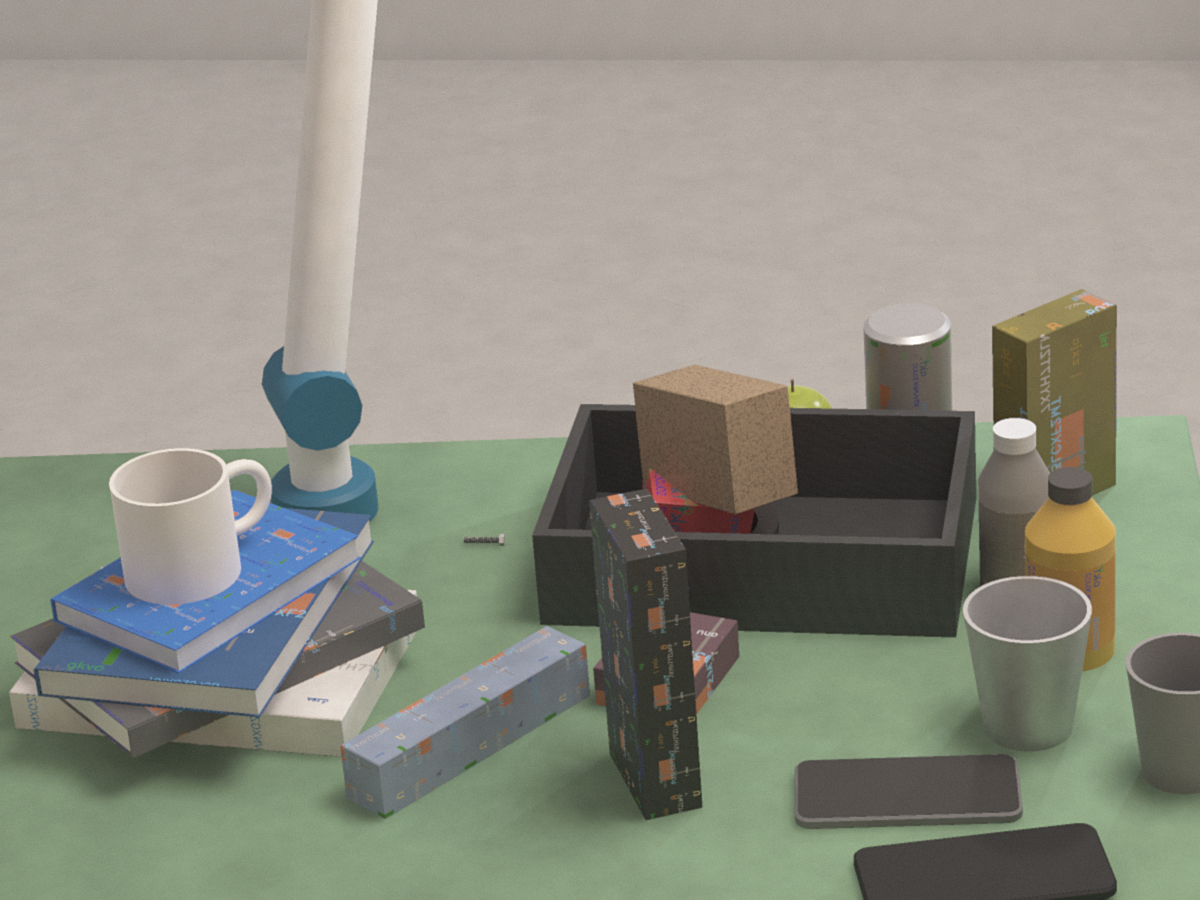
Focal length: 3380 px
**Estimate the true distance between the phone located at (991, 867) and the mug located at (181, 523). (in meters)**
Straight line: 0.59 m.

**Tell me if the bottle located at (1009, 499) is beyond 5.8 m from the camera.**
no

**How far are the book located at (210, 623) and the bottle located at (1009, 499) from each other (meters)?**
My estimate is 0.56 m.

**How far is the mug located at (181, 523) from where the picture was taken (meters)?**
Around 2.29 m.

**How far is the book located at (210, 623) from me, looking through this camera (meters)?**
The depth is 2.29 m.

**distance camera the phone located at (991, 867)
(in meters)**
Estimated at 2.13 m.

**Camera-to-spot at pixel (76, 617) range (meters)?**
The camera is 2.33 m from the spot at pixel (76, 617).

